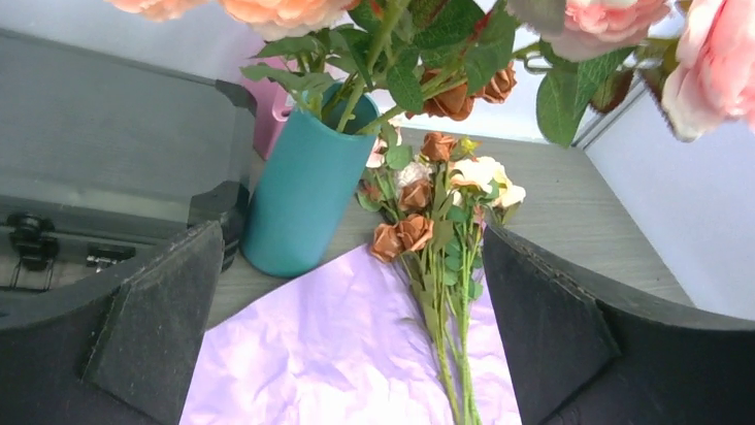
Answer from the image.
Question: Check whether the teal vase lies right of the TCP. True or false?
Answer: False

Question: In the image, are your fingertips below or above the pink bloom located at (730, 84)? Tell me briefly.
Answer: In the image, the fingertips are below the pink bloom located at (730, 84).

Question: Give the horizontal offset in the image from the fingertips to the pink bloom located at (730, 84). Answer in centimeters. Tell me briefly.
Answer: Best guess: 12.0 centimeters to the right.

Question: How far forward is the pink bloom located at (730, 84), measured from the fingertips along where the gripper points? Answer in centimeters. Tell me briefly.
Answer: 3.0 centimeters from the fingertips.

